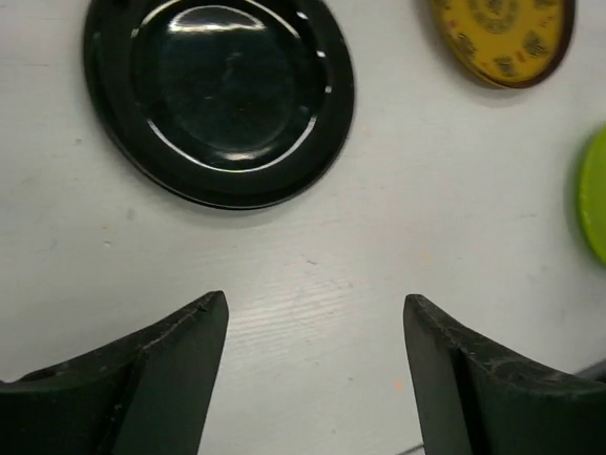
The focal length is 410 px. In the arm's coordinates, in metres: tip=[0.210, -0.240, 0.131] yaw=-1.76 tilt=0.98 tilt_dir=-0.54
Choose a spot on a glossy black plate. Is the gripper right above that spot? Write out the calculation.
Glossy black plate: pixel (225, 97)
Spot straight below the gripper: (236, 284)
Error right in the picture ≈ -0.009 m
Error up in the picture ≈ 0.109 m
Picture right, in the arm's axes = (cos(yaw), sin(yaw)) = (cos(-1.76), sin(-1.76)) = (-0.188, -0.982)
Picture up, in the arm's axes = (-sin(yaw), cos(yaw)) = (0.982, -0.188)
Move = error right · picture right + error up · picture up = -0.009 · (-0.188, -0.982) + 0.109 · (0.982, -0.188) = (0.109, -0.012) m
Target = tip + move = (0.210, -0.240) + (0.109, -0.012) = (0.319, -0.252) m
Length of the move = √(0.109² + (-0.012)²) = 0.110 m
Lined up (within 0.02 m)? 0.110 ≥ 0.02, so no
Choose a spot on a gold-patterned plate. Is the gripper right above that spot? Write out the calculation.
Gold-patterned plate: pixel (512, 42)
Spot straight below the gripper: (236, 284)
Error right in the picture ≈ 0.220 m
Error up in the picture ≈ 0.191 m
Picture right, in the arm's axes = (cos(yaw), sin(yaw)) = (cos(-1.76), sin(-1.76)) = (-0.188, -0.982)
Picture up, in the arm's axes = (-sin(yaw), cos(yaw)) = (0.982, -0.188)
Move = error right · picture right + error up · picture up = 0.220 · (-0.188, -0.982) + 0.191 · (0.982, -0.188) = (0.146, -0.252) m
Target = tip + move = (0.210, -0.240) + (0.146, -0.252) = (0.356, -0.492) m
Length of the move = √(0.146² + (-0.252)²) = 0.291 m
Lined up (within 0.02 m)? 0.291 ≥ 0.02, so no
